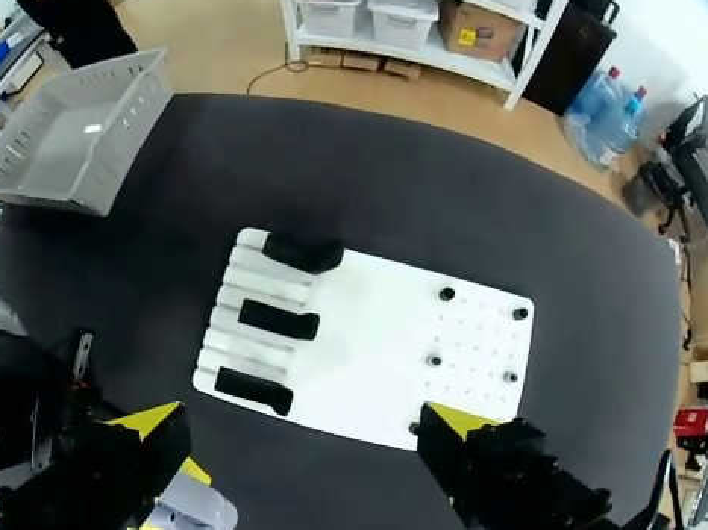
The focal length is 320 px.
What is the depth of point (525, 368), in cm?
24.8
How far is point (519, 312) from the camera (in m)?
0.252
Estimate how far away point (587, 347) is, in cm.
24.9
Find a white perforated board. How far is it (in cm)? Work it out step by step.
Pixel: (361, 380)
Edge pixels: (344, 435), (390, 261)
Size in pixels = sqrt((390 - 344)^2 + (435 - 261)^2) = 180 px
Real size ≈ 15.7 cm
Depth = focal length * real size / size in pixels = 320 * 15.7 / 180 = 27.9 cm
